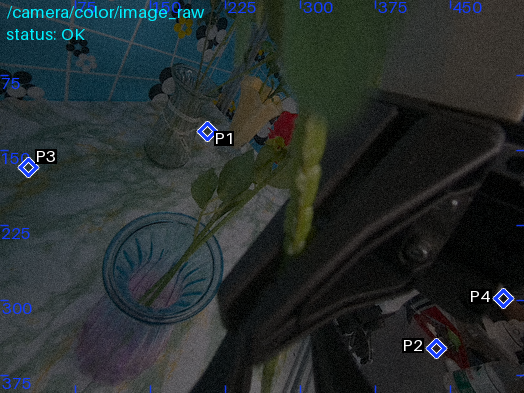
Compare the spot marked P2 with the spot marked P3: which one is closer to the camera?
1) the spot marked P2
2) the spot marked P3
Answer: 2) the spot marked P3
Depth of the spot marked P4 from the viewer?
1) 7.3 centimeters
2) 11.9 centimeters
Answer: 1) 7.3 centimeters
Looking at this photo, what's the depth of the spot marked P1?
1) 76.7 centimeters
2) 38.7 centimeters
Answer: 1) 76.7 centimeters
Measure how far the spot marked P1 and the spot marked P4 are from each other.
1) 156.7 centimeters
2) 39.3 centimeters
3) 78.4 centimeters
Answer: 3) 78.4 centimeters
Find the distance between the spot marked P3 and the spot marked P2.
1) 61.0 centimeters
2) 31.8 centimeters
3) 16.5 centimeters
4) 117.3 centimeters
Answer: 4) 117.3 centimeters
